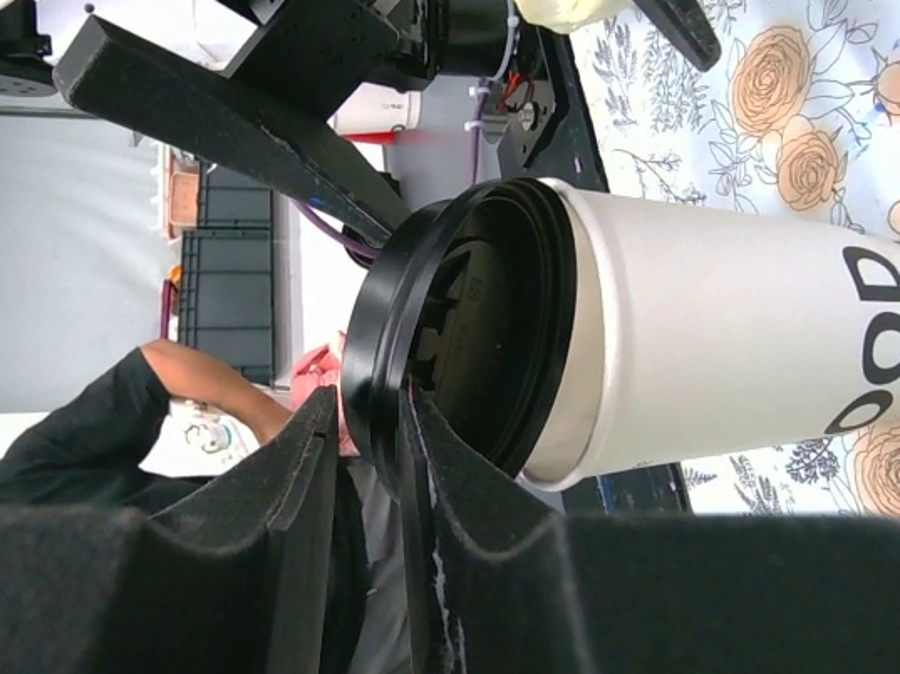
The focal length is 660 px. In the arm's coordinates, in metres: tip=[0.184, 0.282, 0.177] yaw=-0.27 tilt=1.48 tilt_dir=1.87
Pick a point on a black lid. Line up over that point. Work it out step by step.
Black lid: at (465, 305)
Going straight down, the gripper lands at: (556, 397)
Gap right in the image: about -0.002 m
Gap up in the image: about 0.022 m
Image right, in the arm's axes = (cos(yaw), sin(yaw)) = (cos(-0.27), sin(-0.27)) = (0.964, -0.267)
Image up, in the arm's axes = (-sin(yaw), cos(yaw)) = (0.267, 0.964)
Move = gap right * image right + gap up * image up = -0.002 * (0.964, -0.267) + 0.022 * (0.267, 0.964) = (0.004, 0.022) m
New position = tip + move = (0.184, 0.282) + (0.004, 0.022) = (0.188, 0.304) m
Length of the move = sqrt(0.004^2 + 0.022^2) = 0.022 m
Already lined up (within 0.02 m)? 0.022 >= 0.02, so no
